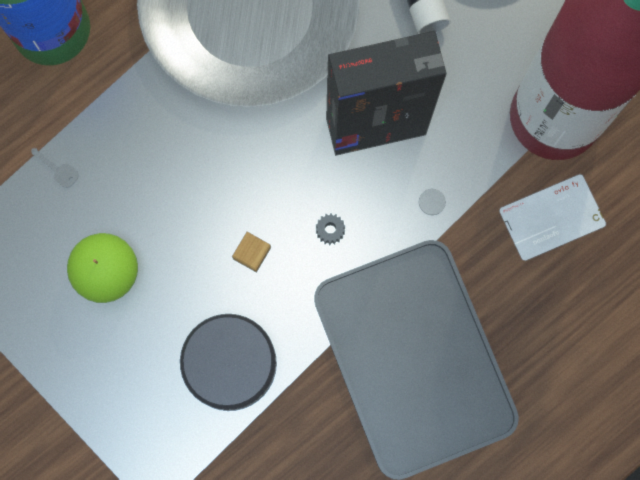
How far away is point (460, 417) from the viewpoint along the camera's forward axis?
104.4 cm

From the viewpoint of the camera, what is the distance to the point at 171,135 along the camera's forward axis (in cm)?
109.6

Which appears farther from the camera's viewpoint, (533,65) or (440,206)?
(440,206)

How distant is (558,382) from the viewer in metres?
1.054

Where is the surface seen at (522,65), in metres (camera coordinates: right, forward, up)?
(0.194, 1.111, 0.167)

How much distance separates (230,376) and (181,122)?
250mm

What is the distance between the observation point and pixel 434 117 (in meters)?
1.101

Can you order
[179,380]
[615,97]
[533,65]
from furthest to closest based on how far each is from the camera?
[179,380] → [533,65] → [615,97]

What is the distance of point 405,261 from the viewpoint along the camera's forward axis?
1.071 metres

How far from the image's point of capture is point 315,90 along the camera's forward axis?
1.105 m

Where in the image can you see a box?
(383, 92)

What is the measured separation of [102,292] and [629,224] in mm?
487

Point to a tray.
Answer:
[415,359]

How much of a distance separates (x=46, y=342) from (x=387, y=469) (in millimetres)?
330

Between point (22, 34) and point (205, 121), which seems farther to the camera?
point (205, 121)

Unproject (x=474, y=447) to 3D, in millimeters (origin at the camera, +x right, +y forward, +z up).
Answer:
(137, 1032, -184)

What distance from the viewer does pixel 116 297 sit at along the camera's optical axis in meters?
1.033

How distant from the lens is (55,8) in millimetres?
1006

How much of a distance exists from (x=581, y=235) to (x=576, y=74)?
23.3cm
